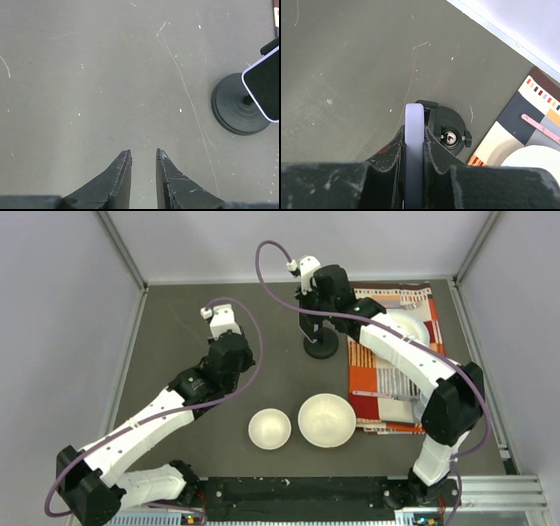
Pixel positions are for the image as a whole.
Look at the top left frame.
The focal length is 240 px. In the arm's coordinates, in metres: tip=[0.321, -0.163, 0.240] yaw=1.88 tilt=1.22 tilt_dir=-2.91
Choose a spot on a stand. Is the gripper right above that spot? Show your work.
Stand: pixel (241, 103)
Spot straight below the gripper: (113, 188)
Offset right in the picture ≈ 0.215 m
Offset up in the picture ≈ 0.145 m
Picture right, in the arm's axes = (cos(yaw), sin(yaw)) = (cos(1.88), sin(1.88)) = (-0.304, 0.953)
Picture up, in the arm's axes = (-sin(yaw), cos(yaw)) = (-0.953, -0.304)
Move = offset right * picture right + offset up * picture up = 0.215 * (-0.304, 0.953) + 0.145 * (-0.953, -0.304) = (-0.204, 0.161) m
Target = tip + move = (0.321, -0.163) + (-0.204, 0.161) = (0.117, -0.002) m
Length of the move = sqrt((-0.204)^2 + 0.161^2) = 0.260 m
Lined up (within 0.02 m)? 0.260 >= 0.02, so no
